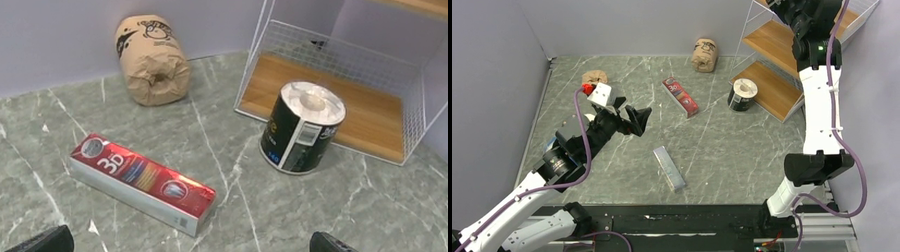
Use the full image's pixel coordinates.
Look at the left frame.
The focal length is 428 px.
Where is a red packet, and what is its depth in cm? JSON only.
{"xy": [140, 185], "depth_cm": 55.1}
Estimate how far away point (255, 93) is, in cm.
75.8
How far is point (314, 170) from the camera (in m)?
0.675
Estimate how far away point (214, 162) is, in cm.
65.1
